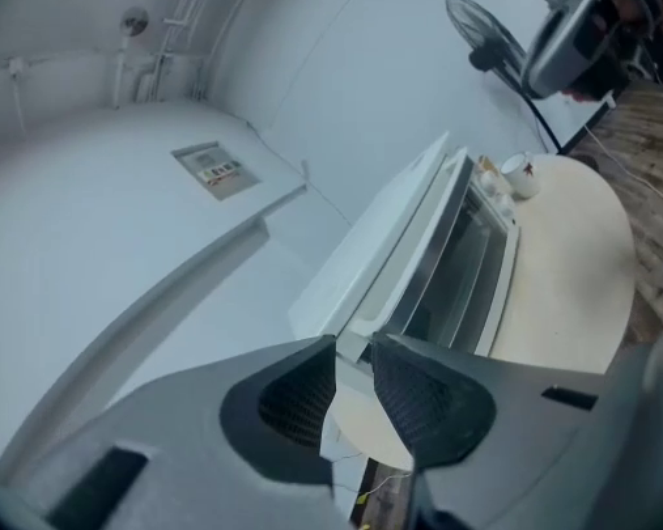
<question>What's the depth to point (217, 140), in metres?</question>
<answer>1.36</answer>
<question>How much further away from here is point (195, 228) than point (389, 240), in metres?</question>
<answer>0.74</answer>
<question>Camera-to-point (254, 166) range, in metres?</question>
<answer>1.47</answer>
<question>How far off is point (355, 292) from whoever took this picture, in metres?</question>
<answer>0.20</answer>
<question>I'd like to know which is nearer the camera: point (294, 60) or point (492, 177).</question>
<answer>point (492, 177)</answer>
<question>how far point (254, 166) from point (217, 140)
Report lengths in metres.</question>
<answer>0.41</answer>
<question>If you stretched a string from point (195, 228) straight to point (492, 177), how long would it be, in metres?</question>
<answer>1.23</answer>
